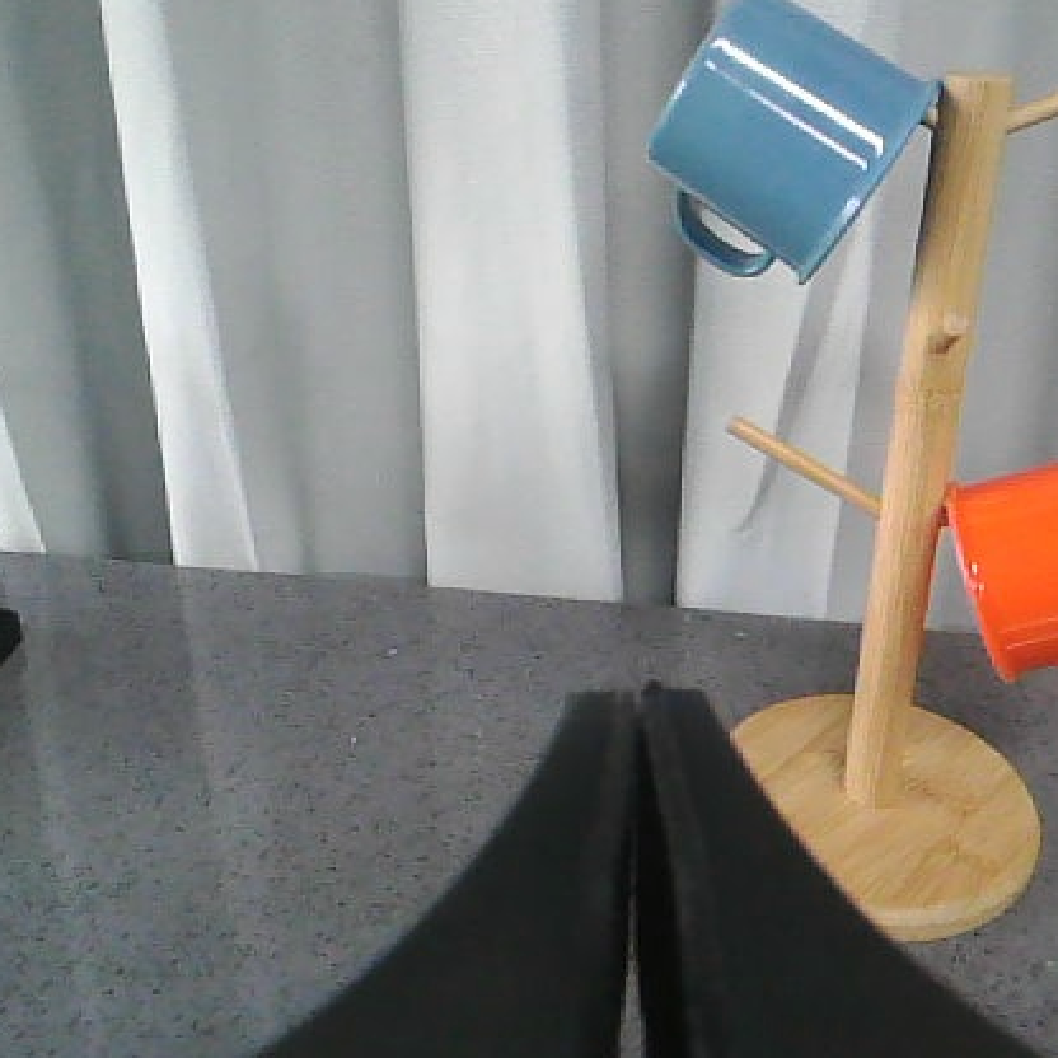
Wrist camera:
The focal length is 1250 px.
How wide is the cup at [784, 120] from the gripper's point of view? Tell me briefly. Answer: Best guess: 6.6 cm.
